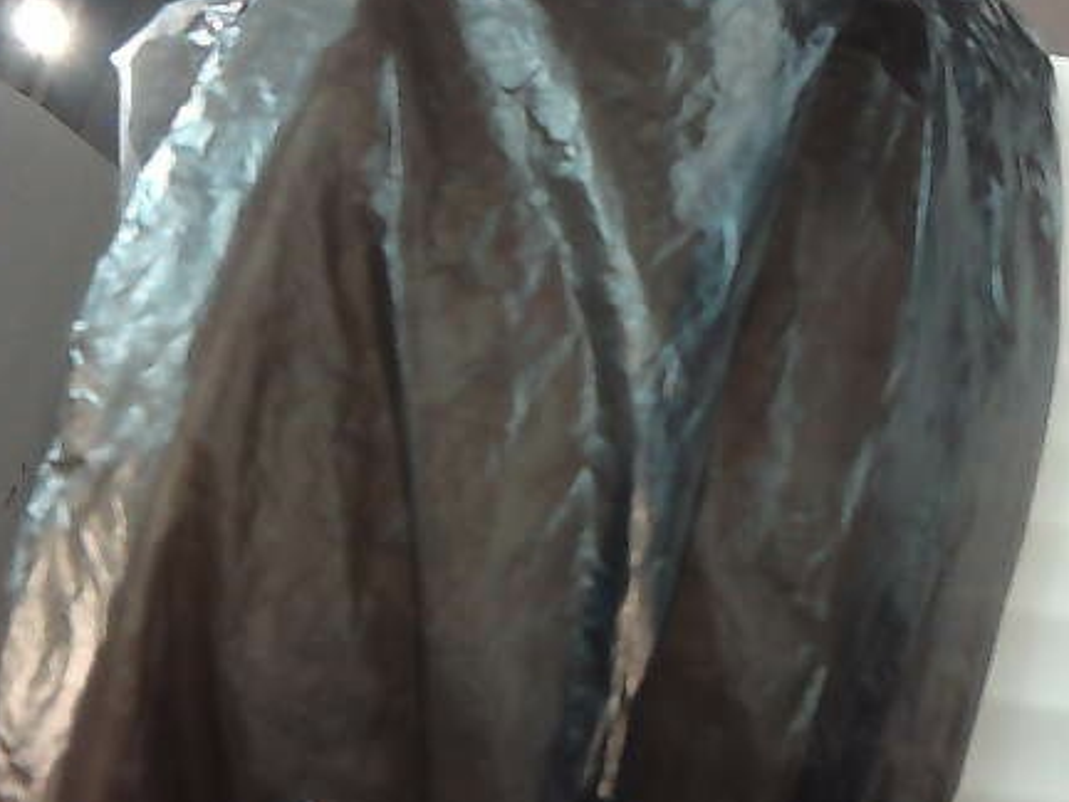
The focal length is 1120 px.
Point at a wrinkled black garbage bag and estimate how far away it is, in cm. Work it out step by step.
Location: (530, 501)
Edges: (69, 396), (1017, 545)
Size in the image = sqrt((1017 - 69)^2 + (545 - 396)^2) = 960 px
Real size ≈ 9.2 cm
Distance from the camera = focal length * real size / size in the image = 1120 * 9.2 / 960 = 10.7 cm
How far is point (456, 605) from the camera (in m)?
0.10
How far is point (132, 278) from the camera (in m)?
0.11
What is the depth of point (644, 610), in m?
0.10
